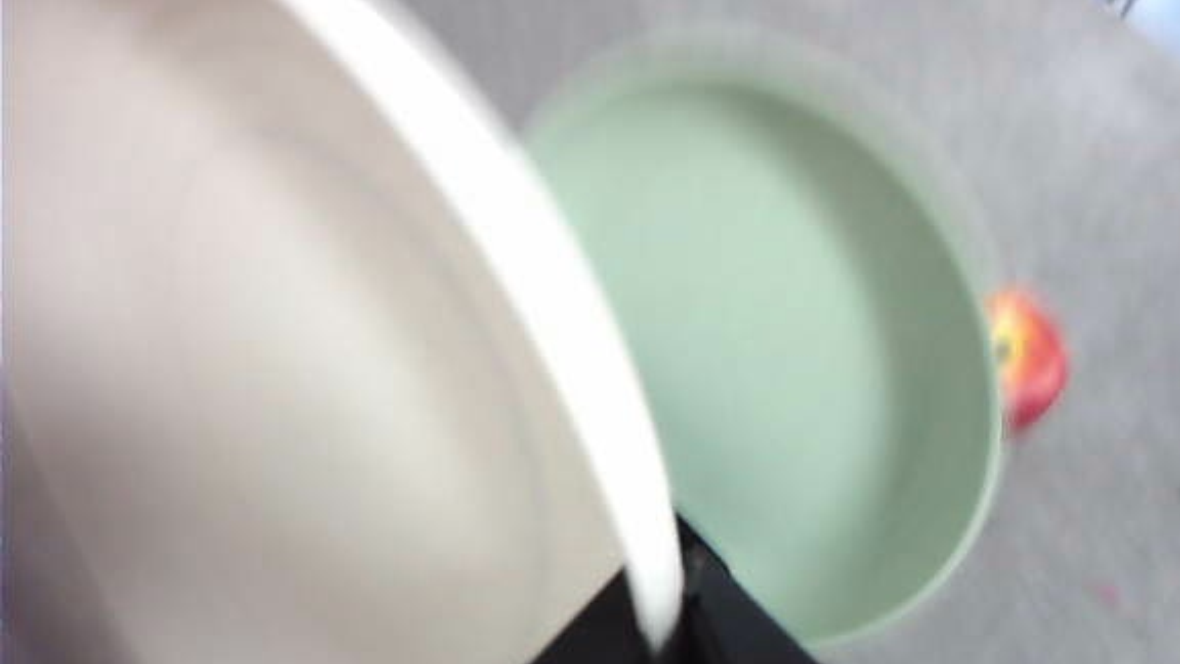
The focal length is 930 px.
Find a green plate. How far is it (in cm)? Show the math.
Pixel: (759, 224)
Opposite edges: (689, 53), (915, 598)
Apparent size = sqrt((915 - 689)^2 + (598 - 53)^2) = 590 px
Actual size ≈ 18.0 cm
Depth = focal length * actual size / apparent size = 930 * 18.0 / 590 = 28.4 cm
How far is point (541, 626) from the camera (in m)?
0.152
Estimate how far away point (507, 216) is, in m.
0.105
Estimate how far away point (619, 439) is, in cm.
10.5
